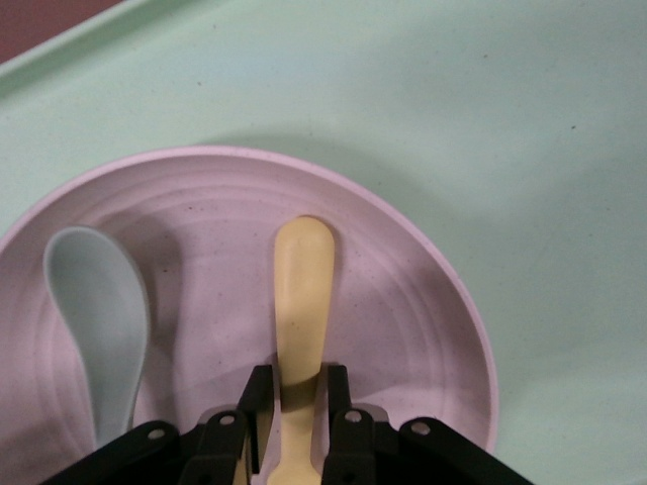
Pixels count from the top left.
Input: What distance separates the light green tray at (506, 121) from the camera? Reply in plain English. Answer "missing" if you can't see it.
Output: Roughly 0.142 m.
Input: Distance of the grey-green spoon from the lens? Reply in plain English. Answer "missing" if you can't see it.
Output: 0.152 m.
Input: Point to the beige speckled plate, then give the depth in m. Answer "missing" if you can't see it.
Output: (403, 294), 0.150 m
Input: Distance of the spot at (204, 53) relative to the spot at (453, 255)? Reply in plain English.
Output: My estimate is 0.120 m.
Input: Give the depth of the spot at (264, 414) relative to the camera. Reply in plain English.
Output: Close to 0.138 m.
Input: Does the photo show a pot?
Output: no
